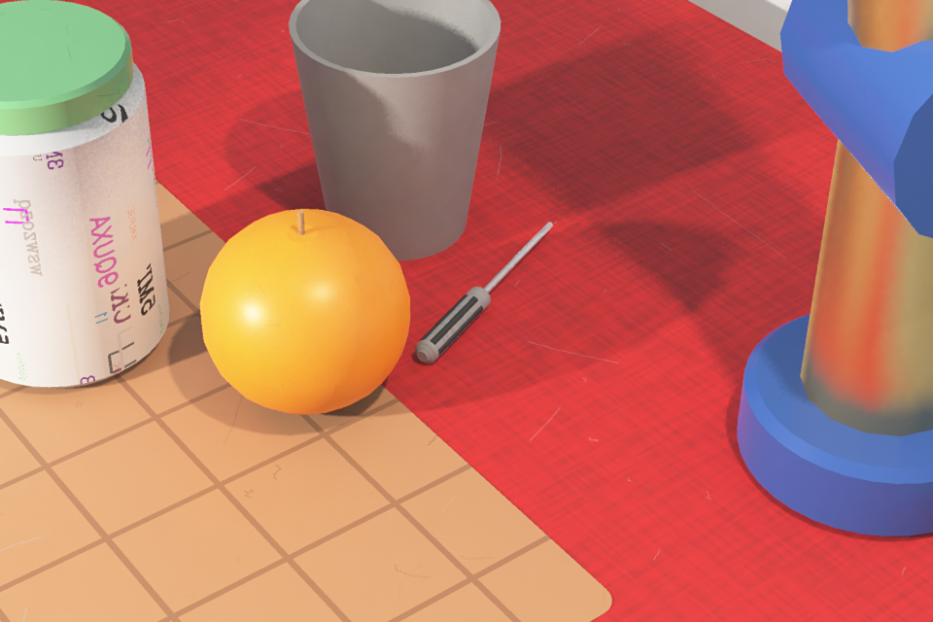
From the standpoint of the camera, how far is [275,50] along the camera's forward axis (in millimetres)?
989

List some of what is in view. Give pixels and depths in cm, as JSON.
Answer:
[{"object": "screwdriver", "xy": [466, 311], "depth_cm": 79.9}]

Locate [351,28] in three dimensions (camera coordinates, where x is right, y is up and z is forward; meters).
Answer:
(-0.052, 0.127, 0.844)

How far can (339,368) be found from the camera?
0.72 metres

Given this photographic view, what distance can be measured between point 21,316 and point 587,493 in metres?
0.23

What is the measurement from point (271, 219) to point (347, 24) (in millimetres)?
140

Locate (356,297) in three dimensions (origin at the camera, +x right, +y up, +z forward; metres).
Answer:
(-0.042, 0.005, 0.716)

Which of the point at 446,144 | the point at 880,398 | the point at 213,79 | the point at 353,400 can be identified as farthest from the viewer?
the point at 213,79

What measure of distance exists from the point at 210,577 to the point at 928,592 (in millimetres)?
264

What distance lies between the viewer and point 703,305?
820 mm

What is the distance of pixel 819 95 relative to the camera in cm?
64.6

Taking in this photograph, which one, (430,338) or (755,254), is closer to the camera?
(430,338)

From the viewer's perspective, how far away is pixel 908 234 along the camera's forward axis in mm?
646

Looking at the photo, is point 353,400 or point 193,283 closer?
point 353,400

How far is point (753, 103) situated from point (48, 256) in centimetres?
39.3

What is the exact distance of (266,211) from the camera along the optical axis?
873mm

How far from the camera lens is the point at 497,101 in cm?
95.1

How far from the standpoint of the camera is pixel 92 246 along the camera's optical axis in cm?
72.8
